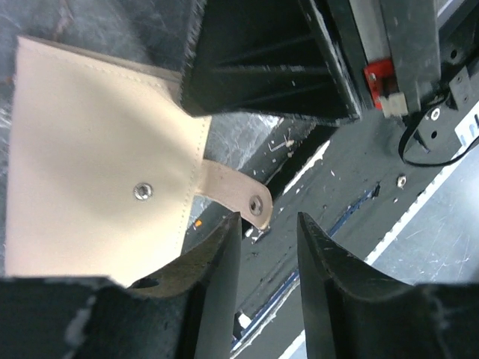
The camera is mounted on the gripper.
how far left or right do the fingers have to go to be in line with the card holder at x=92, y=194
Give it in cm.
left by 7.6 centimetres
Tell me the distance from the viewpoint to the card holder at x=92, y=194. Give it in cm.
14.0 centimetres
